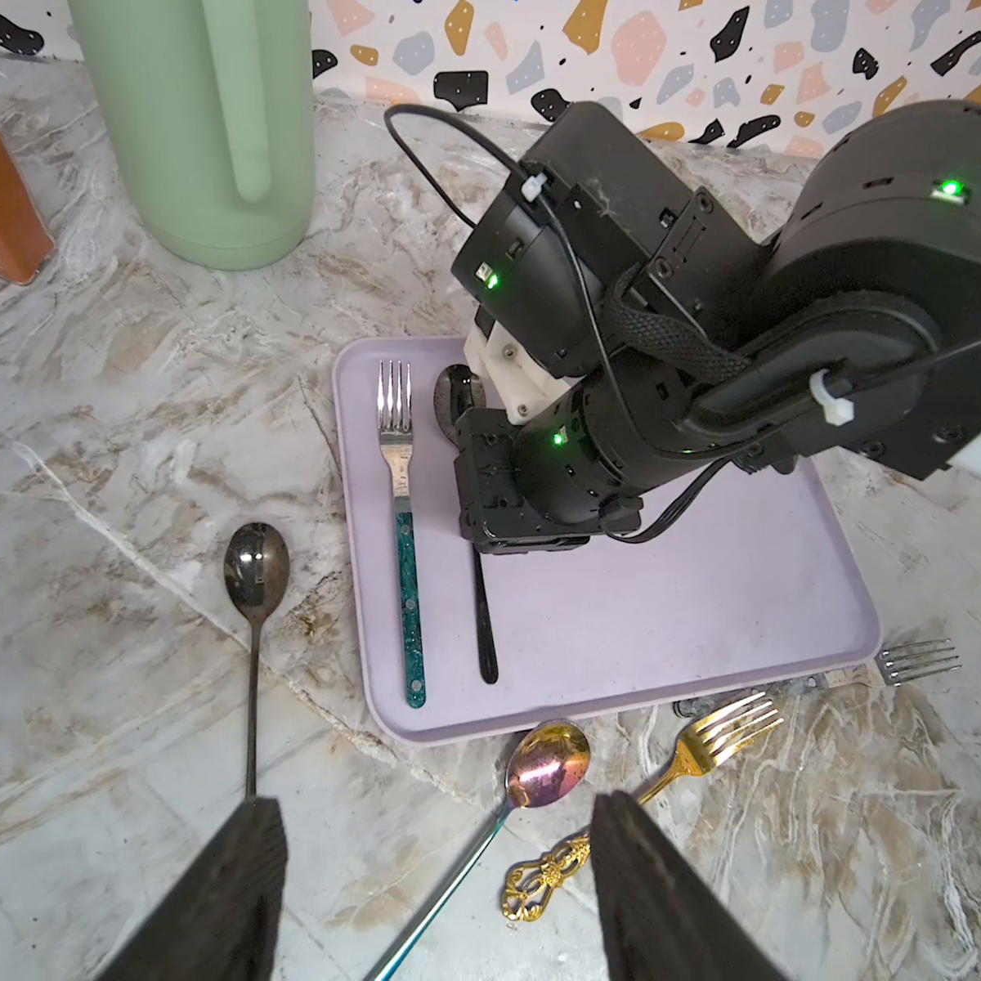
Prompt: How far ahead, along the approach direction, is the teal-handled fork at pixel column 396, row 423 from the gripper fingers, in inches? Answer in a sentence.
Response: To be level with the teal-handled fork at pixel column 396, row 423, the gripper must still advance 12 in.

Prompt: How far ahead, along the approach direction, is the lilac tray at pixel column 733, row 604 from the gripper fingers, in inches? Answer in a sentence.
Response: To be level with the lilac tray at pixel column 733, row 604, the gripper must still advance 10 in.

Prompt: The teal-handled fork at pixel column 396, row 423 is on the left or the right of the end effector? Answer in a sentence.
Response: The teal-handled fork at pixel column 396, row 423 lies to the gripper's left.

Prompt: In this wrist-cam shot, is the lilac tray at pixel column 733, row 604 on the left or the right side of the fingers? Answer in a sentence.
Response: Compared with the jaws, the lilac tray at pixel column 733, row 604 is off to the right.

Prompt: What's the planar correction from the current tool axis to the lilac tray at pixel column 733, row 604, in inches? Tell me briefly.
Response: It's 8 in to the right and 6 in down.

